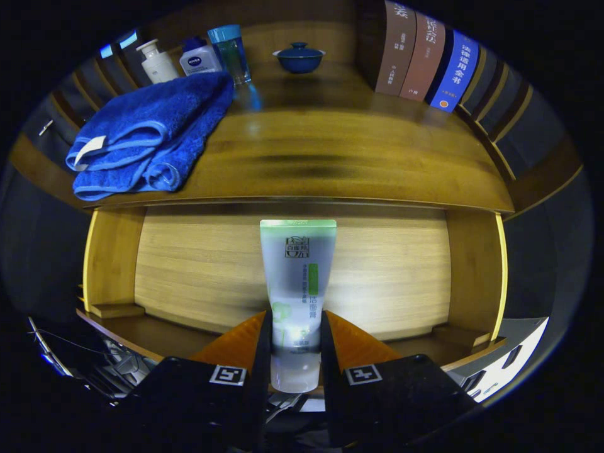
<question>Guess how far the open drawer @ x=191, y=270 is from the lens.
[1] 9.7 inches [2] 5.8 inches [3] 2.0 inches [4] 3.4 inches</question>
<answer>[1]</answer>
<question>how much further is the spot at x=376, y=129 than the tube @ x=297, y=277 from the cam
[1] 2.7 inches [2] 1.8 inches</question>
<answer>[1]</answer>
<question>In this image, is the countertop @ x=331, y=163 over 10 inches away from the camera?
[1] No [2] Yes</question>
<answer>[1]</answer>
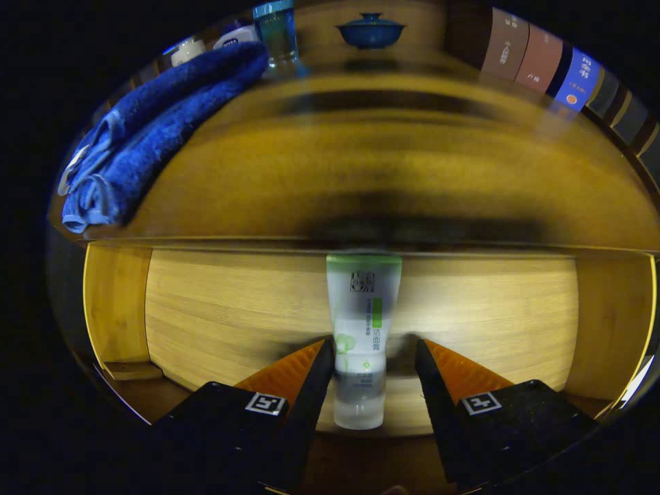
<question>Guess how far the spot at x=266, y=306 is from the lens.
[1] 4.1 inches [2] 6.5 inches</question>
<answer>[2]</answer>
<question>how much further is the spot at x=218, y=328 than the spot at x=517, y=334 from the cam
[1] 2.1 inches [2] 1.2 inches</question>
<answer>[1]</answer>
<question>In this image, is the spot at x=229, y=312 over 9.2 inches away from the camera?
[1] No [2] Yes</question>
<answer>[1]</answer>
